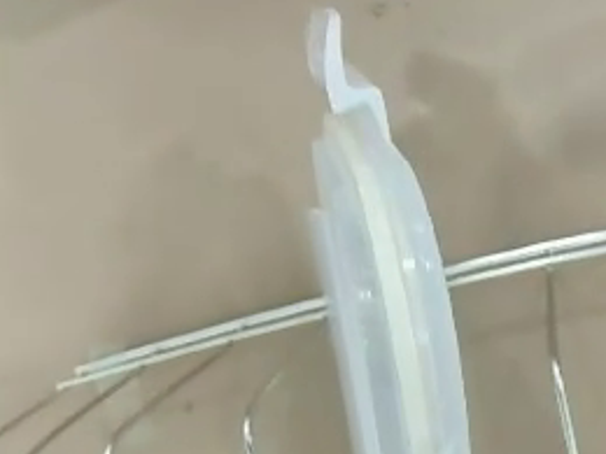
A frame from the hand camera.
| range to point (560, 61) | 10 inches |
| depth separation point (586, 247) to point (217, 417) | 2 inches |
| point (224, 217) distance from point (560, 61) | 5 inches |
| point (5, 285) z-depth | 13 inches |
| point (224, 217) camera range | 12 inches |
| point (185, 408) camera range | 12 inches |
